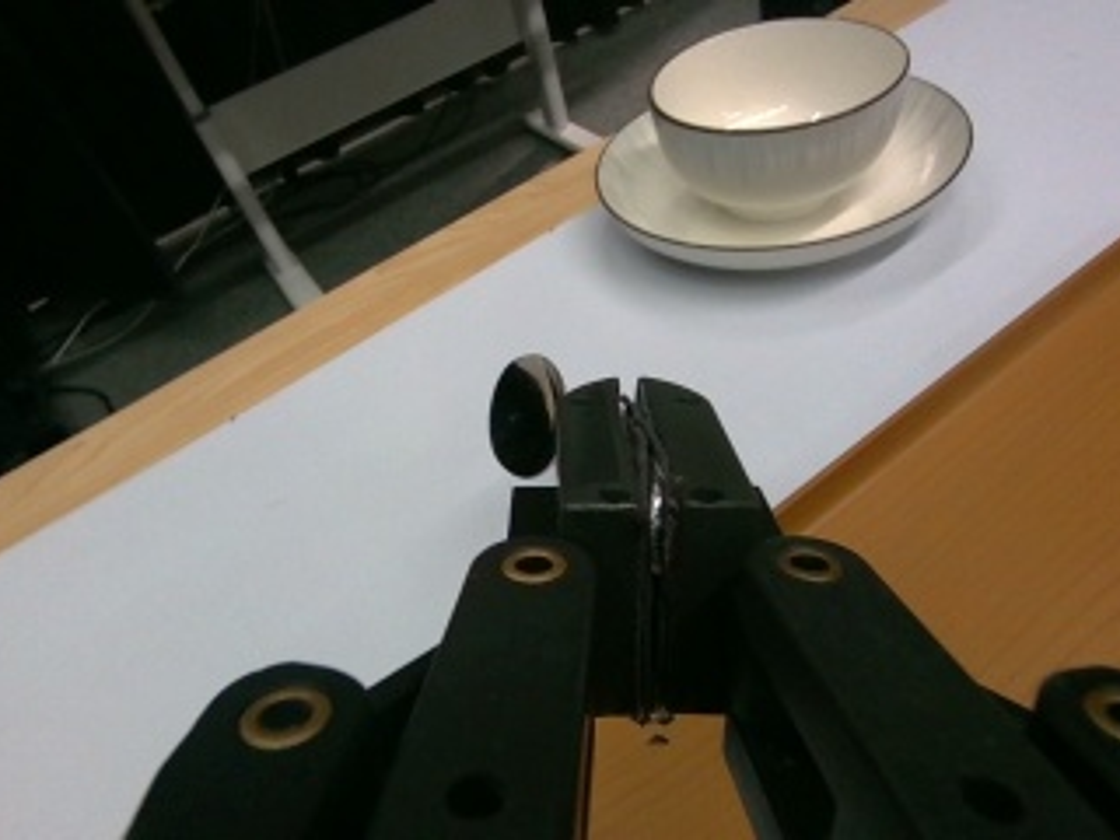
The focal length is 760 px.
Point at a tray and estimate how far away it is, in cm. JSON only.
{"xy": [1065, 502], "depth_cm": 24.1}
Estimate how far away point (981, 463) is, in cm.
25.8
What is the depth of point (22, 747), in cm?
27.4
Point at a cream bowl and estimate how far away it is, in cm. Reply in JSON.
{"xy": [775, 99], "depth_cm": 39.0}
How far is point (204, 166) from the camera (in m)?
1.802
